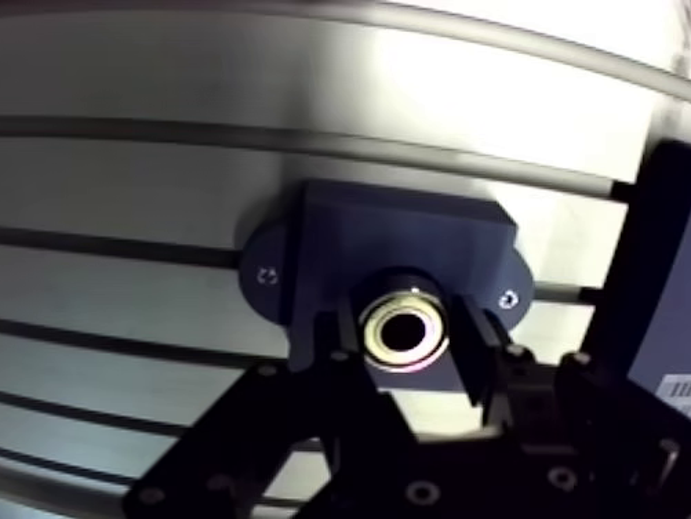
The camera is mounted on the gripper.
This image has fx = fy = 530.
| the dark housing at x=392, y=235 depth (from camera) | 17.8 centimetres |
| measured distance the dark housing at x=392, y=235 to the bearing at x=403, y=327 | 3.2 centimetres |
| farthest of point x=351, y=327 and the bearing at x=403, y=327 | The bearing at x=403, y=327 |
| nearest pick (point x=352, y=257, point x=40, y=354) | Point x=352, y=257 |
